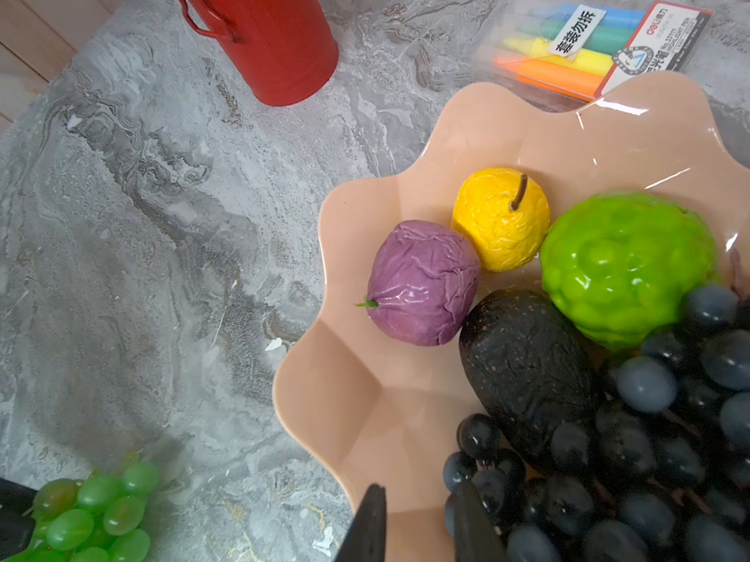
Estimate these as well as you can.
Operator: Suppose a toss meant for the purple ball near (422, 283) hit the bumpy green ball near (627, 267) instead. Did it go wide to the right or left of the target, as seen by the camera? Format: JSON
Robot: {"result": "right"}
Operator: Looking through the camera, which side of the yellow stemmed fruit near (499, 222) does the bumpy green ball near (627, 267) sit on, left or right? Format: JSON
Robot: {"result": "right"}
Operator: If you had to point to where the yellow stemmed fruit near (499, 222) isn't, would you point right or left of centre? Format: JSON
Robot: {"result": "left"}
